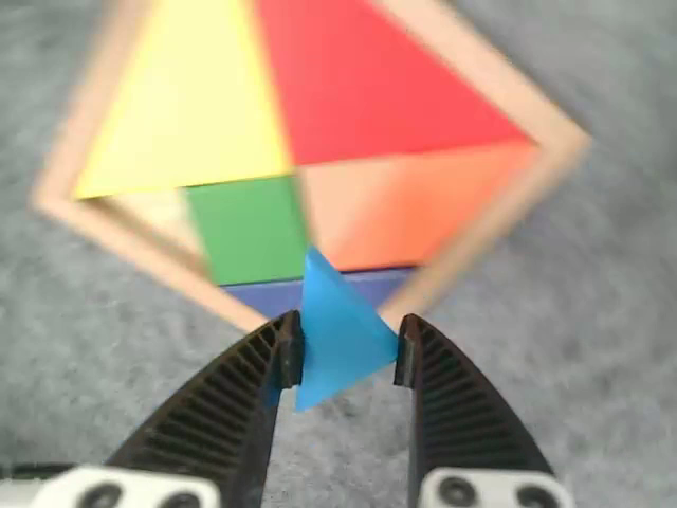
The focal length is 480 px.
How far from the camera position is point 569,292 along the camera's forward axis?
17.3 centimetres

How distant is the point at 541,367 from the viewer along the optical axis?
0.190 metres

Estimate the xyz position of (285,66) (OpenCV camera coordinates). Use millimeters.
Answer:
(-17, -52, 131)

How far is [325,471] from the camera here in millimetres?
225

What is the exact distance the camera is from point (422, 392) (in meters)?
0.099

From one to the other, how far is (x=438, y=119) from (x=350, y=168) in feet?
0.096

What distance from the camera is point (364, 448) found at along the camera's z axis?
0.216 metres

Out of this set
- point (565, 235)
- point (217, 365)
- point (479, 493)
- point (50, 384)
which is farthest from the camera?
point (50, 384)

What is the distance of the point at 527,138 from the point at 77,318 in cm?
17.8

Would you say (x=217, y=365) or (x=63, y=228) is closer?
(x=217, y=365)

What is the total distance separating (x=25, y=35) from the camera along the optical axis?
143mm

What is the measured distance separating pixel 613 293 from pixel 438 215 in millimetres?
75

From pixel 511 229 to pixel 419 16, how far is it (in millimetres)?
75

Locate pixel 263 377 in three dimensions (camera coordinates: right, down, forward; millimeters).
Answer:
(-18, 26, 102)

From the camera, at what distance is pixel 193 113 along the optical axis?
13.9cm

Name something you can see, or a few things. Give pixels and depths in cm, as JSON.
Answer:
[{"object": "dark blue strip", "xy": [272, 297], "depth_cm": 16.8}, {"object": "green square", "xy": [249, 227], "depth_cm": 15.5}, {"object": "small blue triangle", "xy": [333, 331], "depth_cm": 12.7}]

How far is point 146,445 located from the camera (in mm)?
82

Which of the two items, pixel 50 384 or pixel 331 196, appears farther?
pixel 50 384
